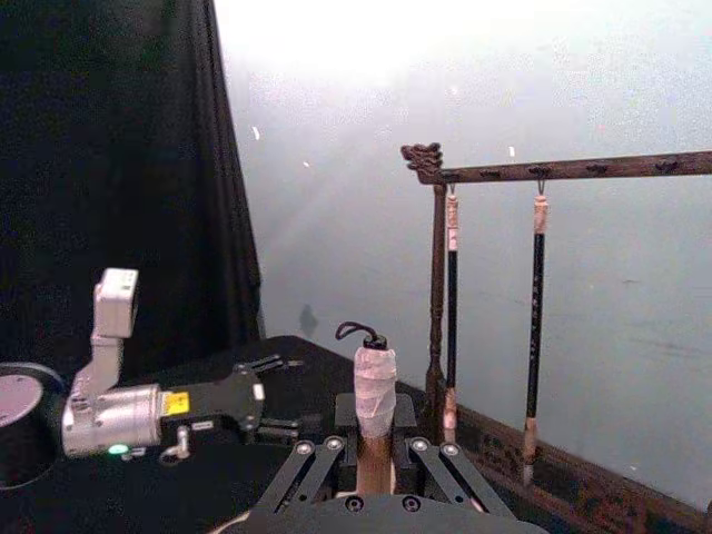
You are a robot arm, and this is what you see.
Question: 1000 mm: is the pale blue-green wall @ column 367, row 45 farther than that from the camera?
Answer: No.

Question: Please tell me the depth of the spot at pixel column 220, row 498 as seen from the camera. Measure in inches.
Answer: Its depth is about 19.0 in.

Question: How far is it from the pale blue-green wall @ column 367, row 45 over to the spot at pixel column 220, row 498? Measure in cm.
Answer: About 64.5 cm, straight-line.

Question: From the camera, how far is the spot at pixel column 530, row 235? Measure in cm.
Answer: Looks like 51.9 cm.

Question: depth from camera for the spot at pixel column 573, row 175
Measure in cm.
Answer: Looks like 31.2 cm.

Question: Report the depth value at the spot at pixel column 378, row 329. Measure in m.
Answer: Its depth is about 0.767 m.

